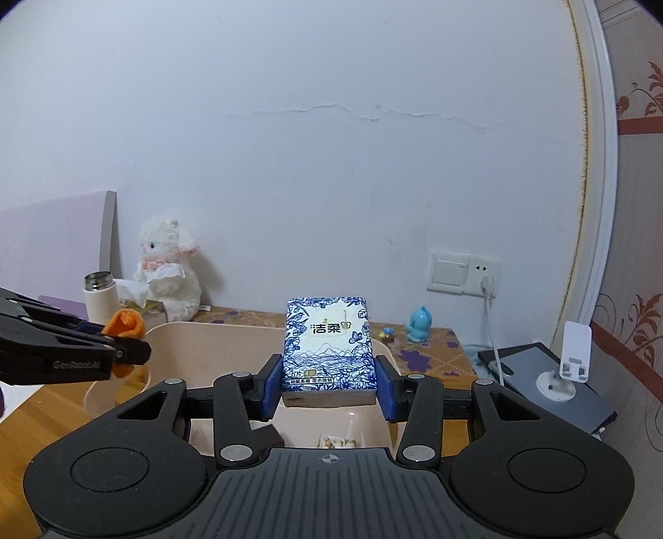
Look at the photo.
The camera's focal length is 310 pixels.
Which is closer to where the photo was taken from, pixel (539, 227) or pixel (246, 42)? Reply in plain English.
Answer:
When pixel (539, 227) and pixel (246, 42) are compared by distance to the camera, the closer is pixel (246, 42).
In this picture, how far from the camera is pixel (446, 353)? Reply in plain English.
Answer:
In camera coordinates, pixel (446, 353) has a depth of 582 millimeters.
What's the depth to pixel (353, 227)? Reply in plain English.
Answer:
Pixel (353, 227) is at a depth of 640 millimeters.
depth from camera for pixel (264, 77)
Reply in plain English.
Answer:
The camera sees pixel (264, 77) at a depth of 540 millimeters.
